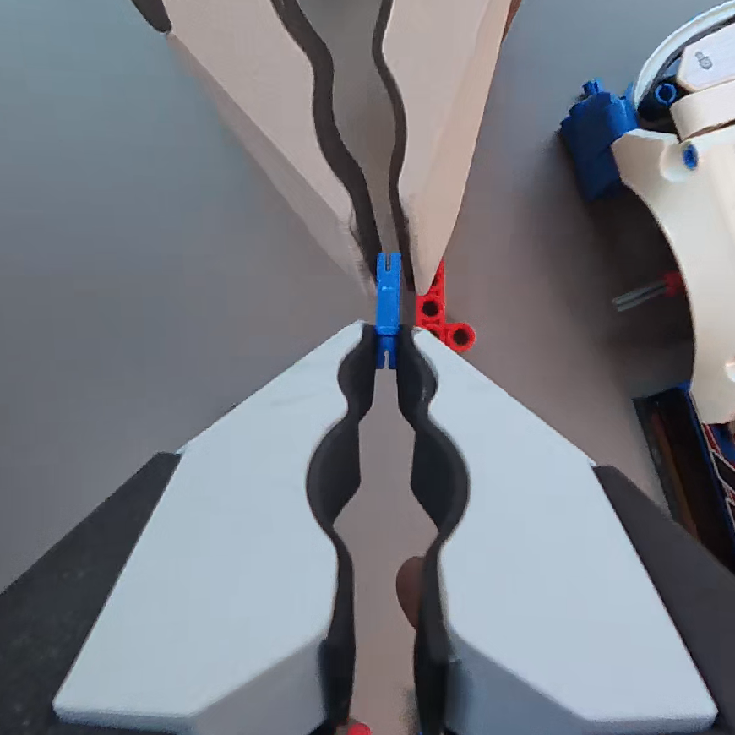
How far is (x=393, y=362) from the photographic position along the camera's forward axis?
13.9cm

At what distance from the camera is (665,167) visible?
15.2 cm

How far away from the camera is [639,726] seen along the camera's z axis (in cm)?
6.1

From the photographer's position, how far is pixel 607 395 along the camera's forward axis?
0.190 meters

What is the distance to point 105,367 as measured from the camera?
189 millimetres

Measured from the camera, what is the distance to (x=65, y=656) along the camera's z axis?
69 millimetres
